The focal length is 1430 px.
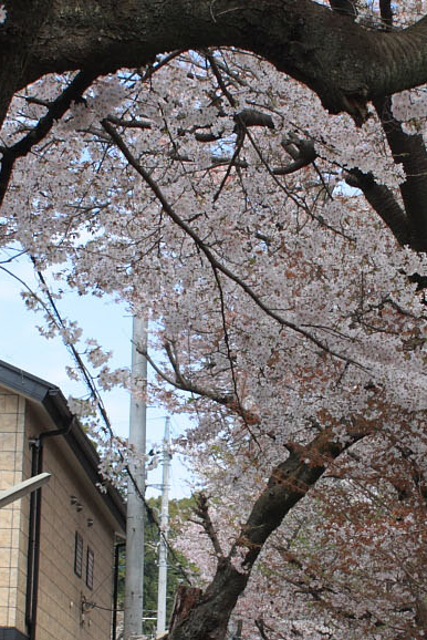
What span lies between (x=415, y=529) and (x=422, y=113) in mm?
8376

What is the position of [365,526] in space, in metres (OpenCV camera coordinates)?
(2.16, 2.92, 20.06)

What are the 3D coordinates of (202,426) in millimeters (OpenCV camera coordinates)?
(-141, 1448, 19309)

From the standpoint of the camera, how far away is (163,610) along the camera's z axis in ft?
136

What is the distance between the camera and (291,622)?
121 ft

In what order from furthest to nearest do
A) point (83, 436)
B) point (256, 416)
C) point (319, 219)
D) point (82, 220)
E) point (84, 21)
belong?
point (83, 436) > point (256, 416) > point (82, 220) > point (319, 219) > point (84, 21)

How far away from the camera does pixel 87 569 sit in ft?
93.9

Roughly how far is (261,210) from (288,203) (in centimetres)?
37

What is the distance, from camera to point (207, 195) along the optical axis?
43.3 feet

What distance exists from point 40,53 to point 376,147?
6141 millimetres

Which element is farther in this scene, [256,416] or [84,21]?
[256,416]

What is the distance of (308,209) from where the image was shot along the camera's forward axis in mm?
10363

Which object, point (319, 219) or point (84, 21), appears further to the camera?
point (319, 219)

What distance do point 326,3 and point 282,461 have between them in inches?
321

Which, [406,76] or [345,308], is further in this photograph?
[345,308]

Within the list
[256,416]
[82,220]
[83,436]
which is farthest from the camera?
[83,436]

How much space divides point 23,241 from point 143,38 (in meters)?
6.63

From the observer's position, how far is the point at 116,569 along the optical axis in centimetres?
3366

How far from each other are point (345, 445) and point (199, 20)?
1197 centimetres

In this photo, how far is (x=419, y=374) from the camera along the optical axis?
477 inches

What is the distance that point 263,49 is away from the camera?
20.5 feet

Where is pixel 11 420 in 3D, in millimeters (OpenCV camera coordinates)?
(-2862, 1426, 20325)

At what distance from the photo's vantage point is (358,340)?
37.8 ft
